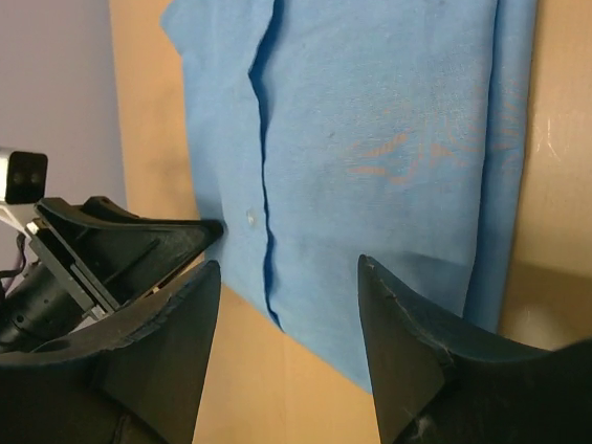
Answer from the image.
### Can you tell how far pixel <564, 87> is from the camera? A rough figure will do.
11 cm.

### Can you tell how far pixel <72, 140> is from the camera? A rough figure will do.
67 cm.

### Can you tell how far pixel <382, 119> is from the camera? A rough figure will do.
16 cm.

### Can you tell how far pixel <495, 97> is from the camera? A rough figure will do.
13 cm.

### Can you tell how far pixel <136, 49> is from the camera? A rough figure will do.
54 cm.

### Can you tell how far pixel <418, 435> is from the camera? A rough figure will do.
8 cm.

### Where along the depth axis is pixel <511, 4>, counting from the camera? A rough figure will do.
12 cm.

